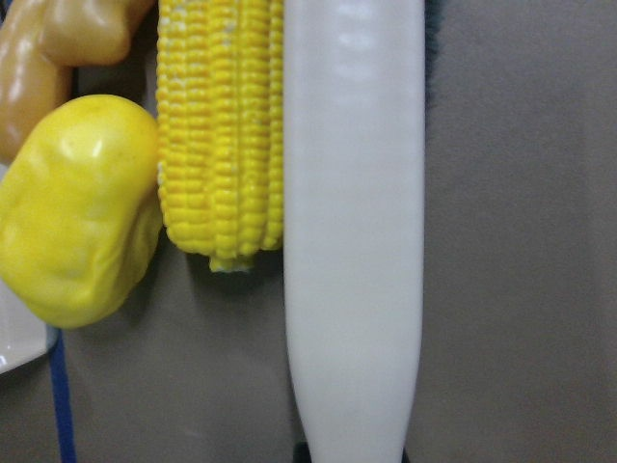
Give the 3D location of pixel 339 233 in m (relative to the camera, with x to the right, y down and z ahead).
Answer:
(0.008, 0.001, 0.115)

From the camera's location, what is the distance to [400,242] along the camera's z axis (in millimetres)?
116

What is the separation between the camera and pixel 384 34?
114 millimetres

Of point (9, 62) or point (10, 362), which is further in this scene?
point (10, 362)

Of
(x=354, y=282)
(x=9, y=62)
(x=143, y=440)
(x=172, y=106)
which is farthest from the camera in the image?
(x=143, y=440)

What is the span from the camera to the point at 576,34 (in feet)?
0.519

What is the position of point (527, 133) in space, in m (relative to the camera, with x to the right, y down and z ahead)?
(0.081, -0.036, 0.166)

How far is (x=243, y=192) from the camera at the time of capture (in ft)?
0.476

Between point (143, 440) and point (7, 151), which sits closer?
point (7, 151)

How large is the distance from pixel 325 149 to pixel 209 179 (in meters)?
0.049

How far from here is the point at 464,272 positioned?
0.177 metres

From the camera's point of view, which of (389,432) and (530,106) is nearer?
(389,432)

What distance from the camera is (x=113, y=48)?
0.170 metres

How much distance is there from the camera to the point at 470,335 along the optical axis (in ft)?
0.588

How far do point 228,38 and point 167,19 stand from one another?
2.4 cm

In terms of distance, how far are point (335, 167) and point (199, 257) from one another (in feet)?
0.346

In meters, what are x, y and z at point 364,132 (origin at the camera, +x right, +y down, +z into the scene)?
(0.014, -0.025, 0.114)

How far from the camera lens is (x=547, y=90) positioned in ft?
0.533

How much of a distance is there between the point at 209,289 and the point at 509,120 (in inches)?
5.58

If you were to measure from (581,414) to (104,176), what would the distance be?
0.199 meters

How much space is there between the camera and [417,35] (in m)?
0.117

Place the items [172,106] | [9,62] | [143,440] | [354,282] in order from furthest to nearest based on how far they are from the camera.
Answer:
1. [143,440]
2. [9,62]
3. [172,106]
4. [354,282]

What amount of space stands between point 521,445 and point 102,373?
191 mm
